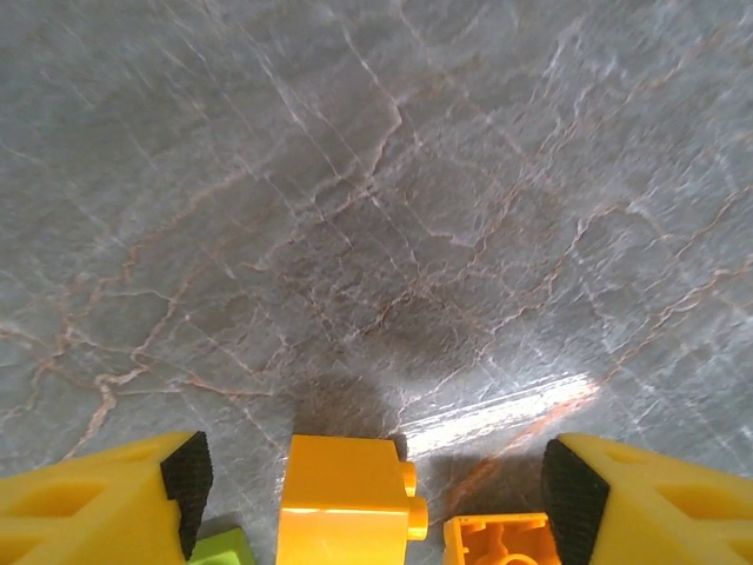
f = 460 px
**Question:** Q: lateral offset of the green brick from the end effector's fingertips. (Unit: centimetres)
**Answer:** 4.1 to the left

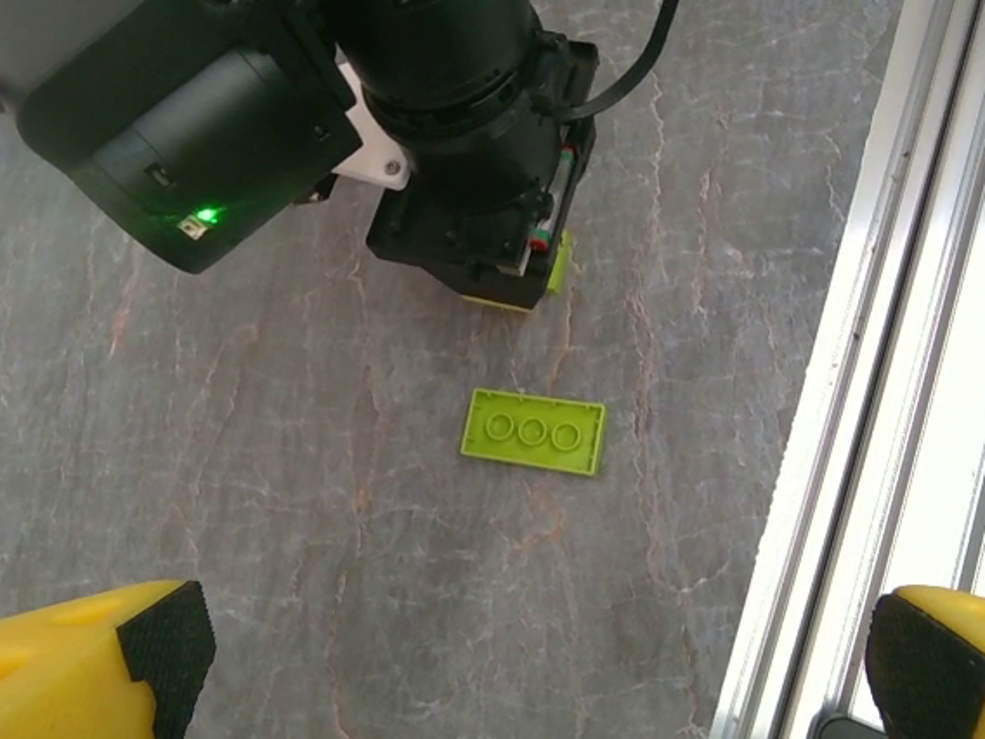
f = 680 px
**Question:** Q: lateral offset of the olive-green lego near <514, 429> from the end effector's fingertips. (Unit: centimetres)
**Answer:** 1.2 to the left

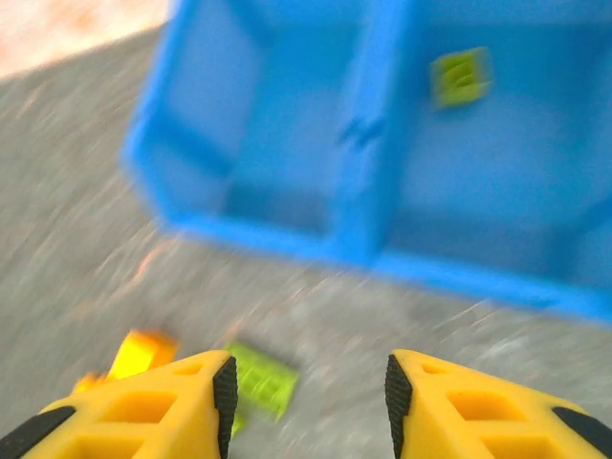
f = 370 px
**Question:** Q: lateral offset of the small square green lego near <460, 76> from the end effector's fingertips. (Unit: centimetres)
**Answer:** 11.5 to the right

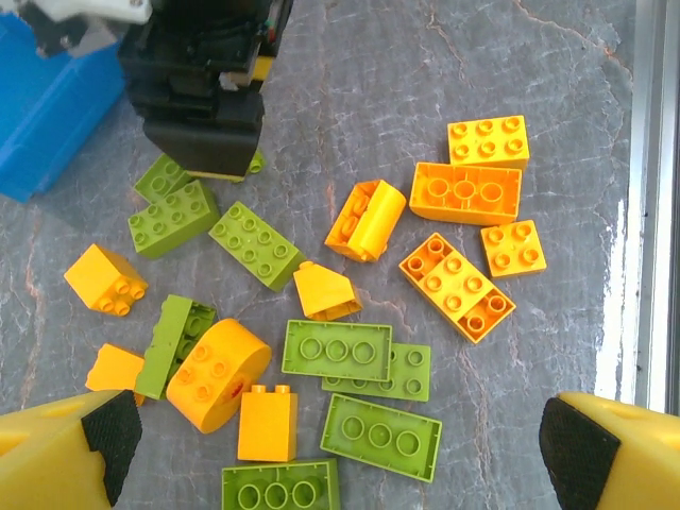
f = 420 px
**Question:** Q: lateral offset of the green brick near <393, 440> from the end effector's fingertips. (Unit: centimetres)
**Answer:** 3.0 to the right

